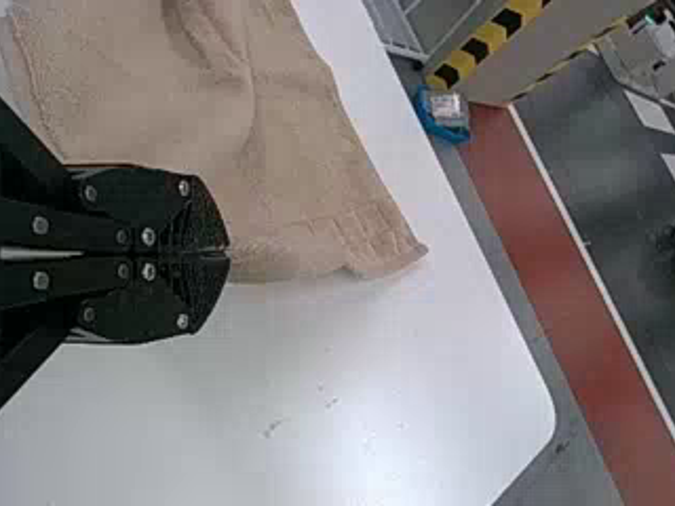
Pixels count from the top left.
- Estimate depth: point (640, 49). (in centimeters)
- 539.8 cm
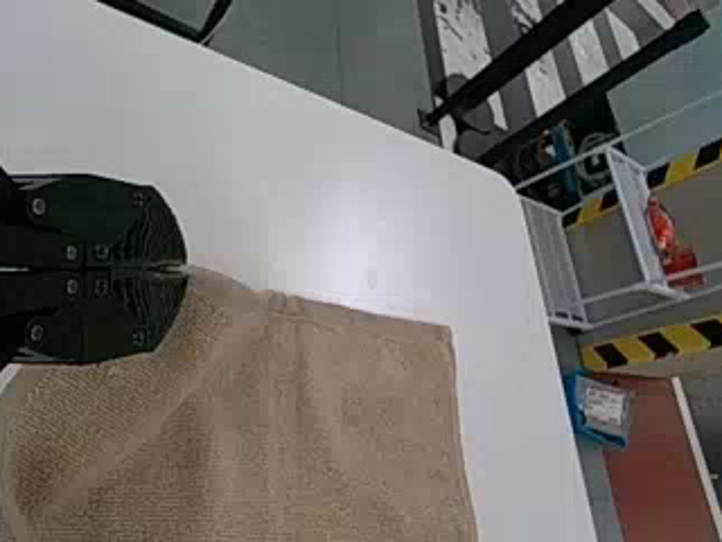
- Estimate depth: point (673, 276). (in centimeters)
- 152.8 cm
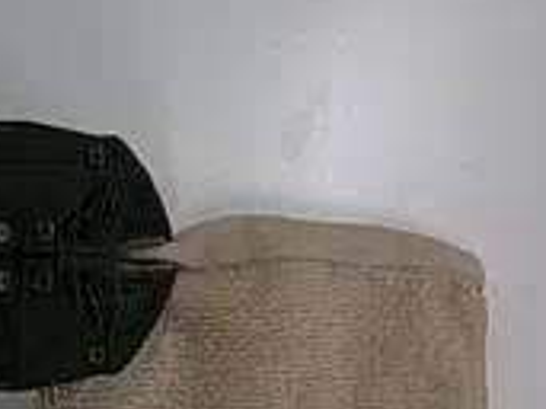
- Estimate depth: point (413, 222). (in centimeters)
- 26.8 cm
